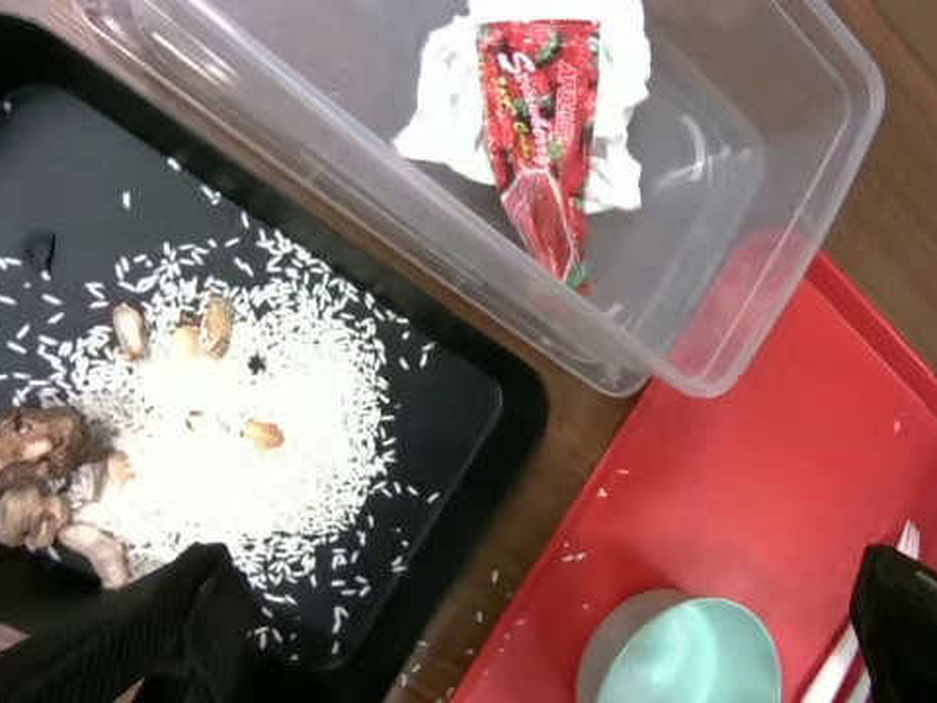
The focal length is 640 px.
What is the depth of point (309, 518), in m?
0.296
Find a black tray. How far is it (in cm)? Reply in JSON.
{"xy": [49, 139], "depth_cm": 25.5}
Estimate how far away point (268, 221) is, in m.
0.285
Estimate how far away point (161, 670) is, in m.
0.078
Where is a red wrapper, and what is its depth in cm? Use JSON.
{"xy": [539, 55], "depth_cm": 28.8}
